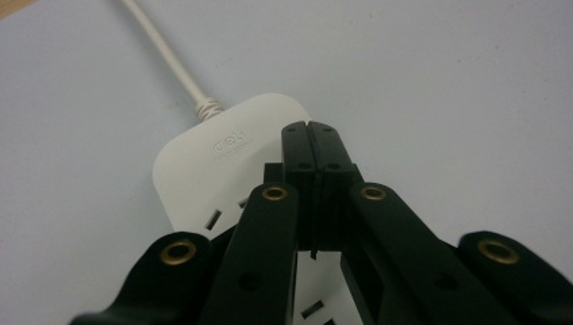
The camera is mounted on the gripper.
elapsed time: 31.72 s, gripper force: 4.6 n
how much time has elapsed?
31.72 s
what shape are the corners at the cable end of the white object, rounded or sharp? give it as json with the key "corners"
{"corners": "rounded"}
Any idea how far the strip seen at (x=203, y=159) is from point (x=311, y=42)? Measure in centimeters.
I get 10.7 centimeters.
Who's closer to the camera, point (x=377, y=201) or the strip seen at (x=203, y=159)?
Point (x=377, y=201) is closer to the camera.
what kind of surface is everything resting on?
a plain, pale grey surface
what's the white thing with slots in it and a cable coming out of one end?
it's a white power strip.
